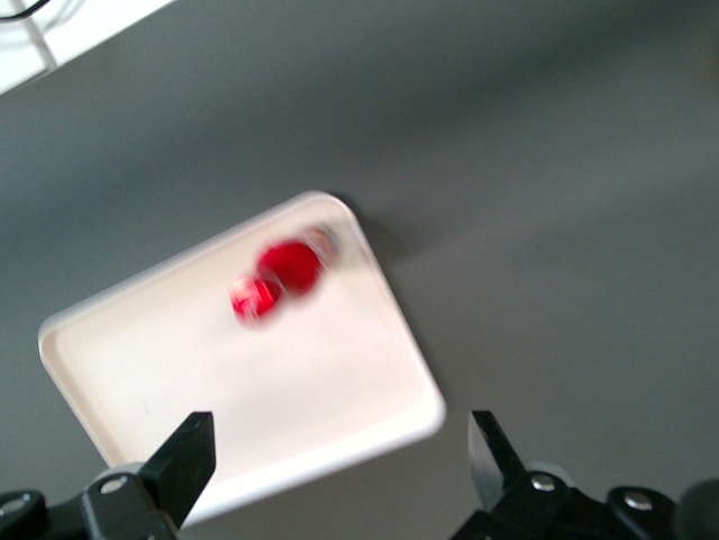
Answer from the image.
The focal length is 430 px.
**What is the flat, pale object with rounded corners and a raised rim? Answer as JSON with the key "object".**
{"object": "tray"}

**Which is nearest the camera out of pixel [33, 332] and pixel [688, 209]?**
Pixel [688, 209].

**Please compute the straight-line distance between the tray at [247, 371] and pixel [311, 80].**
30.5 centimetres.

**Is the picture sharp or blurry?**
Somewhat blurry

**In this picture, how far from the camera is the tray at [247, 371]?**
46.9 centimetres.

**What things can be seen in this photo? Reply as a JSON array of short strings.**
["white tray", "small red and clear bottle-like object", "black gripper fingers", "gray surface"]

